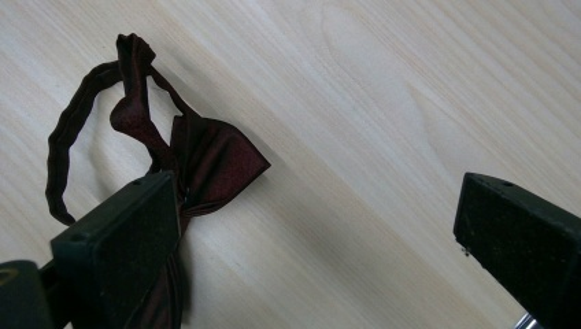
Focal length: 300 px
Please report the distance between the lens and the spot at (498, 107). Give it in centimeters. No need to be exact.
18cm
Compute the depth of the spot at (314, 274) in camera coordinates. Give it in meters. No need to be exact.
0.17m
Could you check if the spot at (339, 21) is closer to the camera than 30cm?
yes
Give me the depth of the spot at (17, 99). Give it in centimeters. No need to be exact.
17cm
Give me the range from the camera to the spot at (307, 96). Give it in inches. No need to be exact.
7in
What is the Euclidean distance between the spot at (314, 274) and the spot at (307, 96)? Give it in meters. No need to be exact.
0.10m
